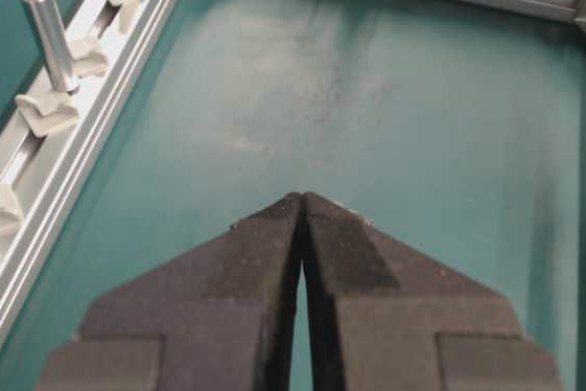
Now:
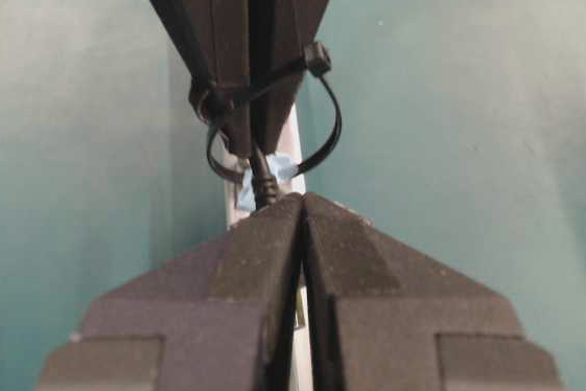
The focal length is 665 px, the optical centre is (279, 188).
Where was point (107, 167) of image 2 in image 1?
[517, 256]
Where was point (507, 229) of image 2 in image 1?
out of view
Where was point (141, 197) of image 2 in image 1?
[549, 294]
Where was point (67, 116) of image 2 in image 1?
[483, 196]
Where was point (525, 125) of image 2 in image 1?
out of view
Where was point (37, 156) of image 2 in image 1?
[453, 225]
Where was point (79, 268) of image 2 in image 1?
hidden
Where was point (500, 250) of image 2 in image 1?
out of view
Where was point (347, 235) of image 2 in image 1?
on the gripper
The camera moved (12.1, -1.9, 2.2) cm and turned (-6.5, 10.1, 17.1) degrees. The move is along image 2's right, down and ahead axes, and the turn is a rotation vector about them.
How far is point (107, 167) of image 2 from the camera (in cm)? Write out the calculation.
Match in image 1: (517, 256)
Lens distortion: small
Corrected for the turn = (517, 256) rotated by (6.5, -10.1, -17.1) degrees = (391, 127)
Shift in x = 391 - 107 = 284 px
Pixels from centre = 391 - 279 = 112 px
Depth = (focal length * move right - pixels from centre * move ahead) / shift = (665 * 12.1 - 112 * 2.2) / 284 = (8046.5 - 246.4) / 284 = 7800.1 / 284 = 27.5 cm
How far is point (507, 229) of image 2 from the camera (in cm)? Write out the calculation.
Match in image 1: out of view, so can't triangulate
Depth: about 27.1 cm
